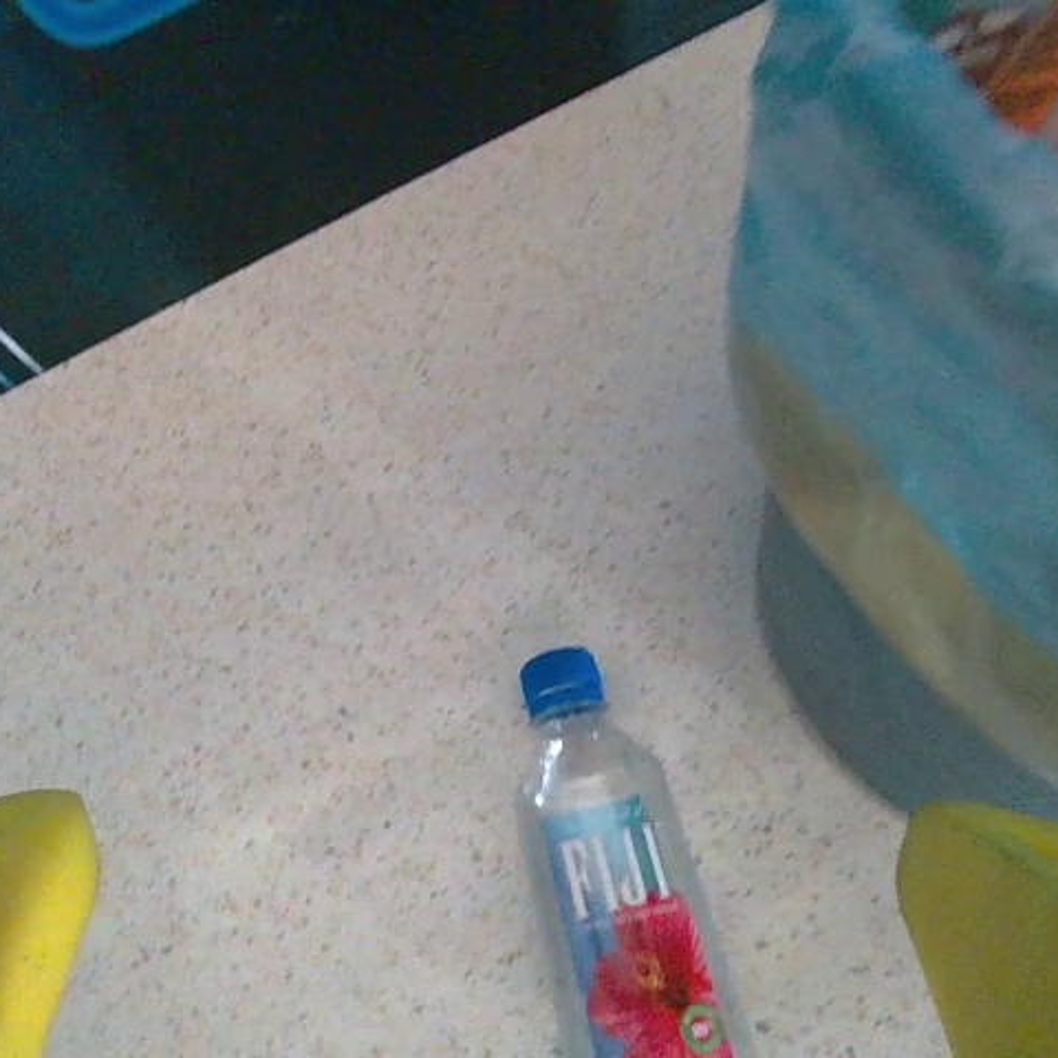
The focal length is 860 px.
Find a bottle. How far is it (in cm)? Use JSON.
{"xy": [627, 882], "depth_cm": 27.7}
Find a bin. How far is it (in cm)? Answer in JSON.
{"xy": [946, 488], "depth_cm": 11.4}
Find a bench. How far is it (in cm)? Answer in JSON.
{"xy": [329, 552], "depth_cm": 40.8}
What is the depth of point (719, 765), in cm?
33.9
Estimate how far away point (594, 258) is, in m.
0.452
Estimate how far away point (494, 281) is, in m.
0.457
